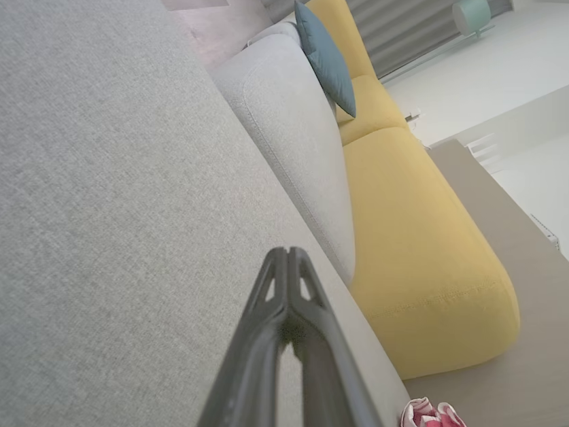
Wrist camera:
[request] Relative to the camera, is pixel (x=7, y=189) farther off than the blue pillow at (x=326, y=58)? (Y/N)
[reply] N
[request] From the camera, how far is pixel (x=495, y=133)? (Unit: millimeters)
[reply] 1861 mm
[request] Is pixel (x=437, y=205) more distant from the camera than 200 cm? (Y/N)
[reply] N
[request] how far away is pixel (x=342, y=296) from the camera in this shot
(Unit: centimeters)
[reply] 51.2 cm
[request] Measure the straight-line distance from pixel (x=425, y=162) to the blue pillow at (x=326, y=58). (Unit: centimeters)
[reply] 73.6 cm
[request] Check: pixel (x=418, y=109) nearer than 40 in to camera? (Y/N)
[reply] N
